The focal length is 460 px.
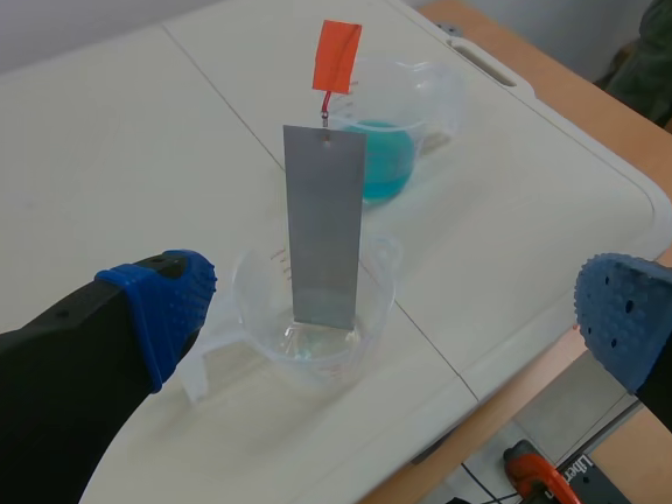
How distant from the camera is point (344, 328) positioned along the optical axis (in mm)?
330

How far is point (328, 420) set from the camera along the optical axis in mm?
299

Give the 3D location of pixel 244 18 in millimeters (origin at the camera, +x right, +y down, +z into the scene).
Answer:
(-110, -281, 554)

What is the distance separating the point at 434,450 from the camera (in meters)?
0.468

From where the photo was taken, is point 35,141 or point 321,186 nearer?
point 321,186

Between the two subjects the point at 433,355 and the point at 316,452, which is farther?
the point at 433,355

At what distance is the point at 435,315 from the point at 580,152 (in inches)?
9.24

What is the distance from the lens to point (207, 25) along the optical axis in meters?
0.546

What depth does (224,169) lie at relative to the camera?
1.378ft

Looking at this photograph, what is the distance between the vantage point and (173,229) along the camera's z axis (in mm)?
383

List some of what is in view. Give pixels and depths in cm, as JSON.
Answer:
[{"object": "metal plate", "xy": [323, 231], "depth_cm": 27.4}]

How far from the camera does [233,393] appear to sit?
12.16 inches

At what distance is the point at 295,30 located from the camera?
1.773ft

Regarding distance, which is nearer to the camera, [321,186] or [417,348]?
[321,186]

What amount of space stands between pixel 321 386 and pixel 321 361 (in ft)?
0.057

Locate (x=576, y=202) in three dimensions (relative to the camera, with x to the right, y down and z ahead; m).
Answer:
(0.213, -0.044, 0.398)

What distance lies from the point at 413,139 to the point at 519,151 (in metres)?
0.131

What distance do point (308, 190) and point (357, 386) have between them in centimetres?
14.0
